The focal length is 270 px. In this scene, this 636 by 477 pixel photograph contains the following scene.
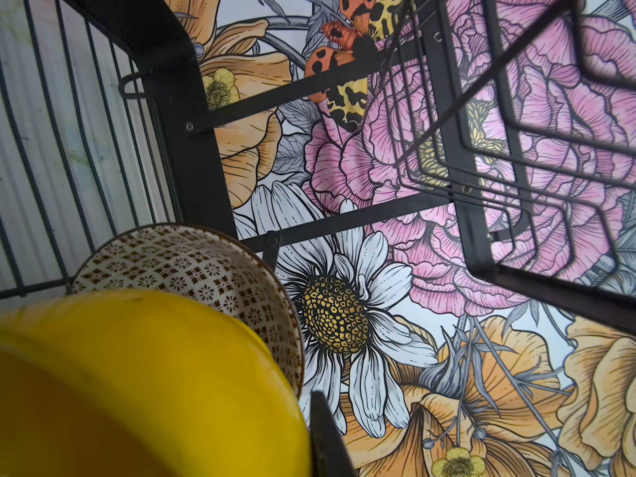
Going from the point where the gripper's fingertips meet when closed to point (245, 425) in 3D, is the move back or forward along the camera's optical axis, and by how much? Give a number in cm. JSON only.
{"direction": "back", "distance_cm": 3.9}

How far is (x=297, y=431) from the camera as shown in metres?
0.065

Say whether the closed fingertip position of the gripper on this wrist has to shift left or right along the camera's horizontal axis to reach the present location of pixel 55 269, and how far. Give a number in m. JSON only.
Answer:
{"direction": "left", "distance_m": 0.123}

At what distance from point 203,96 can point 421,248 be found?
0.268 metres

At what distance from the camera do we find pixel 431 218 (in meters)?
0.324

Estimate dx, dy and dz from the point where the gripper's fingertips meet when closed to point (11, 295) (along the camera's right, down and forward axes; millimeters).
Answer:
(-123, -33, 11)

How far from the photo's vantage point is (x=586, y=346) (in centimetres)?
33.5

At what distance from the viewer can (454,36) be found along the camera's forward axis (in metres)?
0.308

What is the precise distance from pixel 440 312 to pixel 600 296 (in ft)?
0.703

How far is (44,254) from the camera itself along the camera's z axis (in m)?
0.120

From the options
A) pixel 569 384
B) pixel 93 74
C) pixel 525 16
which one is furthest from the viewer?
pixel 569 384

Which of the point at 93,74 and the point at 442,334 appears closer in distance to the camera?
the point at 93,74

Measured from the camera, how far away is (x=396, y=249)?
1.078 ft

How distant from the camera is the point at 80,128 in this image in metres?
0.156

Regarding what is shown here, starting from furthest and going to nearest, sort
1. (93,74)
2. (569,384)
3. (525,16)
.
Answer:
(569,384), (525,16), (93,74)

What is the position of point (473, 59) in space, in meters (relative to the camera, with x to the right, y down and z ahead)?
(0.162, -0.176, 0.309)

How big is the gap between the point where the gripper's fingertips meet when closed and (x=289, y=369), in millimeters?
29

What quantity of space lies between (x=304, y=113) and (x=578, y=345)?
1.338 ft

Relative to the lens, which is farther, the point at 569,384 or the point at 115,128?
the point at 569,384

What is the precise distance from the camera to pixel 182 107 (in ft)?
0.651

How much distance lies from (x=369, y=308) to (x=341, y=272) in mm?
56

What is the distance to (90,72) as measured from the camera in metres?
0.173

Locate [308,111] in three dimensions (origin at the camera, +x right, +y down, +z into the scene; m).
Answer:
(-0.013, -0.136, 0.316)

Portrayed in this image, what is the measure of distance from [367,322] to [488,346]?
147 millimetres

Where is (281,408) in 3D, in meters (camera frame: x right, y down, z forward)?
(-0.009, 0.039, 0.063)

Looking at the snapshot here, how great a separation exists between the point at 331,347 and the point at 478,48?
355 millimetres

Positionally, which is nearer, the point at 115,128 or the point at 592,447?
the point at 115,128
